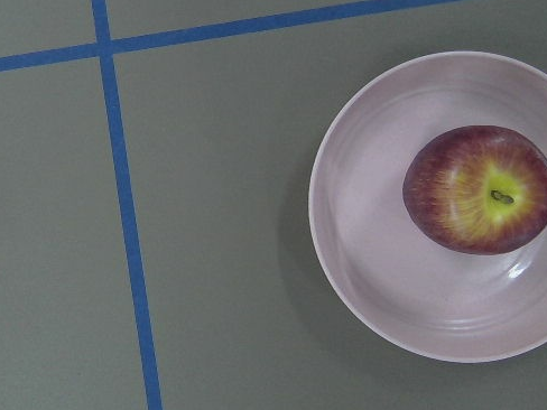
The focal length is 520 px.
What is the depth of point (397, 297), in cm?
35.5
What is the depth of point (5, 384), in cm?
37.2
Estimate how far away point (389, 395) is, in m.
0.359
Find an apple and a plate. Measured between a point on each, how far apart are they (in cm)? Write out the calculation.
Apple: pixel (480, 185), depth ≈ 29.2 cm
Plate: pixel (447, 305), depth ≈ 35.5 cm
Offset in the image plane ≈ 8.3 cm
Depth offset = 35.5 - 29.2 = 6.3 cm
Straight-line distance = √(offset in the image plane² + depth offset²) = √(8.3² + 6.3²) = 10.4 cm
